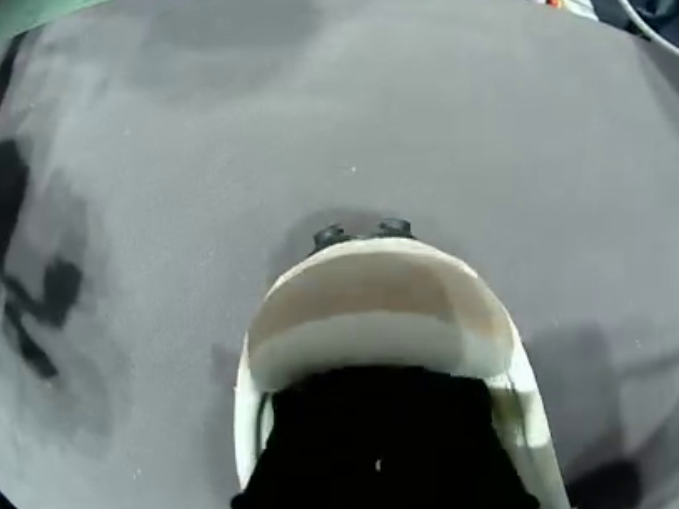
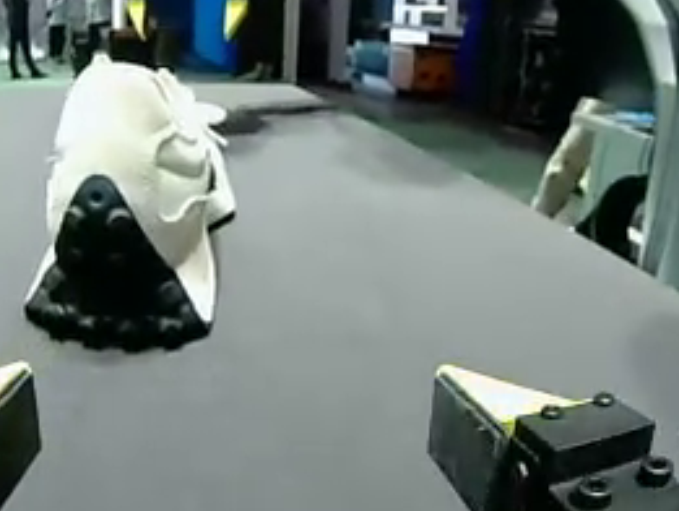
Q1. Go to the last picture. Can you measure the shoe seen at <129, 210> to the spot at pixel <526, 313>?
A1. 8.6 inches

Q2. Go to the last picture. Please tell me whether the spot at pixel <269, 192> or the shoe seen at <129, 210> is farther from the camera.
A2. The spot at pixel <269, 192>

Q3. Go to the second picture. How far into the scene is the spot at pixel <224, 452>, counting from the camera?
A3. 7.4 inches

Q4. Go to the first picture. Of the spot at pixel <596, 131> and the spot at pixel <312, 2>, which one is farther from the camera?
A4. The spot at pixel <312, 2>

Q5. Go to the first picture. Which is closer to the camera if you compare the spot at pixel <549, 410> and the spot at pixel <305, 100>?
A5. The spot at pixel <549, 410>

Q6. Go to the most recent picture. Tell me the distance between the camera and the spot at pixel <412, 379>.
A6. 9.4 inches

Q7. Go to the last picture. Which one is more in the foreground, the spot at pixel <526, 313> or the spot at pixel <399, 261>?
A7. The spot at pixel <526, 313>

